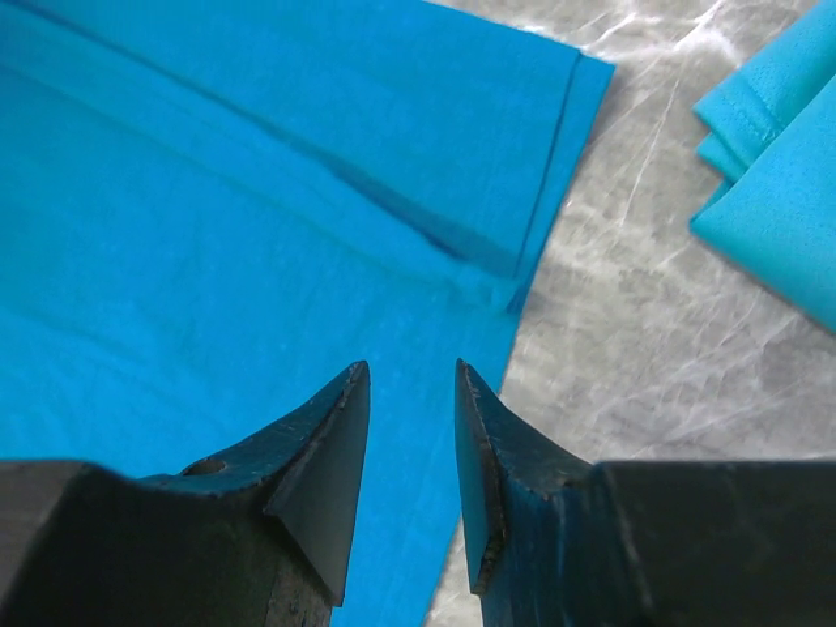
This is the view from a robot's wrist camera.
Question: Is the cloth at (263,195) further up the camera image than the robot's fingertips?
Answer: yes

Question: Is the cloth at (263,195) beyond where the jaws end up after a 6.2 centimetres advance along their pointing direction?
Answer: yes

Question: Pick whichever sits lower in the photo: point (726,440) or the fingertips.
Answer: point (726,440)

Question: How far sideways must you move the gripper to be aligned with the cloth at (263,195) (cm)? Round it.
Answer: left 7

